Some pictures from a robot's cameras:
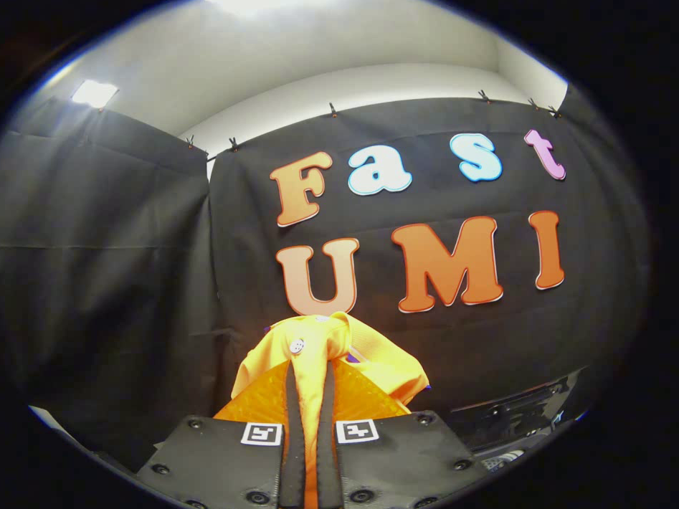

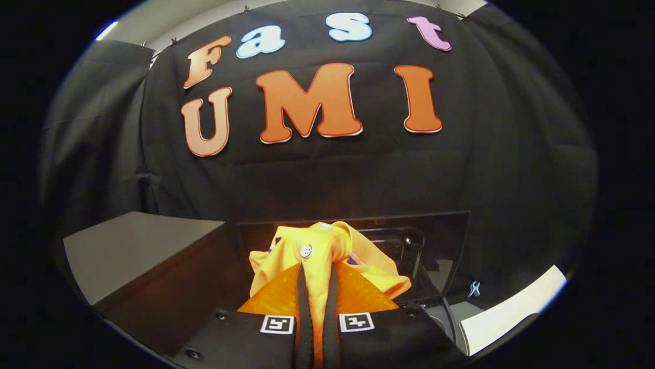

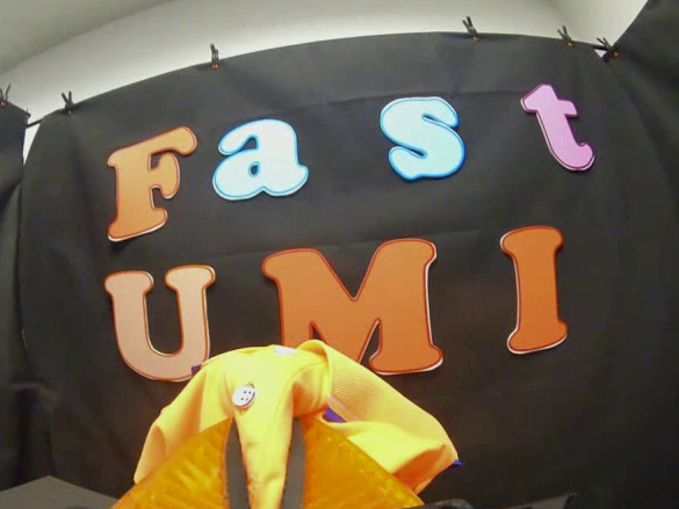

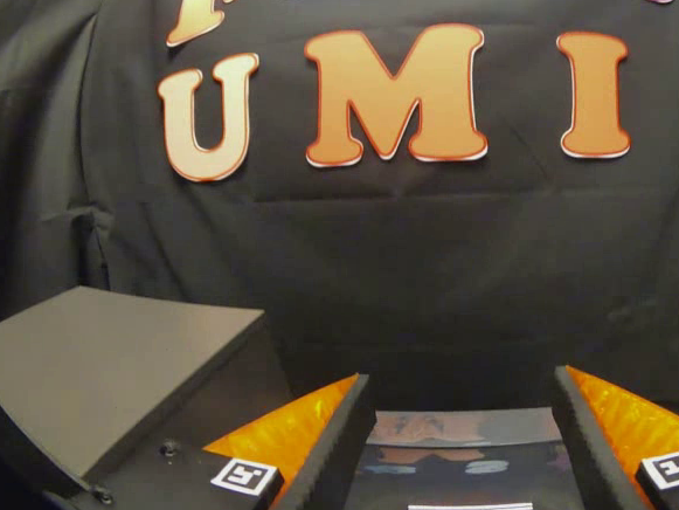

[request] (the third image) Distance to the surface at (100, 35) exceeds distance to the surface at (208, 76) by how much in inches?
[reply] approx. 27.4 inches
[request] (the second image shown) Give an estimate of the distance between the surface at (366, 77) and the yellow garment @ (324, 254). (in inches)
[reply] approx. 28.8 inches
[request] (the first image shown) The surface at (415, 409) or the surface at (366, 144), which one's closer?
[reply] the surface at (415, 409)
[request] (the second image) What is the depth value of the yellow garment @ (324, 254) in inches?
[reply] approx. 5.0 inches
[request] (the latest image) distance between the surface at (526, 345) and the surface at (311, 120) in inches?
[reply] approx. 29.8 inches
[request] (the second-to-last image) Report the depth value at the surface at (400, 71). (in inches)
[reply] approx. 39.3 inches
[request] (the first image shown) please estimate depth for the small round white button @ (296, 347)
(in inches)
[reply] approx. 5.0 inches
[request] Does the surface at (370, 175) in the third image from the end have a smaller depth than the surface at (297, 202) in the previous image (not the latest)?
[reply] yes
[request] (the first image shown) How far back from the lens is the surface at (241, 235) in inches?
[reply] approx. 40.4 inches
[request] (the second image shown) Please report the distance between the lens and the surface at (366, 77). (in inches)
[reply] approx. 24.5 inches
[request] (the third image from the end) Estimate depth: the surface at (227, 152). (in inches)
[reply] approx. 28.9 inches
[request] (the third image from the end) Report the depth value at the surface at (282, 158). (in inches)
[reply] approx. 27.9 inches
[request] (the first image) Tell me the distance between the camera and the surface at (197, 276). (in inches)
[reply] approx. 33.6 inches
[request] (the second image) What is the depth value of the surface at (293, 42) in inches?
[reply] approx. 24.8 inches
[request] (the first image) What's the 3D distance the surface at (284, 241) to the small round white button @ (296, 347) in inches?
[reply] approx. 34.8 inches
